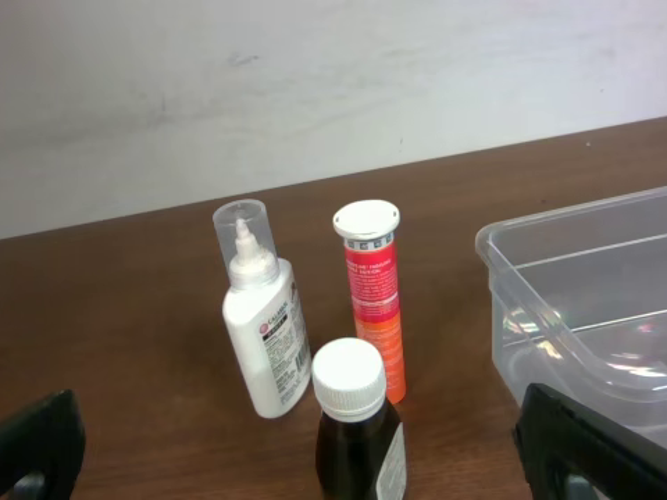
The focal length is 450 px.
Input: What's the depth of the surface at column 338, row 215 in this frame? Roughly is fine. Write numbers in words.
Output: Twenty-four centimetres
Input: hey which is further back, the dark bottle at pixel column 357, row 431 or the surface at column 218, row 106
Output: The surface at column 218, row 106
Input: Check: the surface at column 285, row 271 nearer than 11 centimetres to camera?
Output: Nope
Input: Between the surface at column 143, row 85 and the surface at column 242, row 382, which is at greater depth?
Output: The surface at column 143, row 85
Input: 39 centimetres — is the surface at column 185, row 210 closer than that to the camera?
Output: Nope
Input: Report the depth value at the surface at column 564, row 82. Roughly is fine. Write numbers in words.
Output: Sixty centimetres
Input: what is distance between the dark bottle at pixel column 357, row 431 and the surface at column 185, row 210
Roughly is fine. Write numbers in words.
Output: Forty-nine centimetres
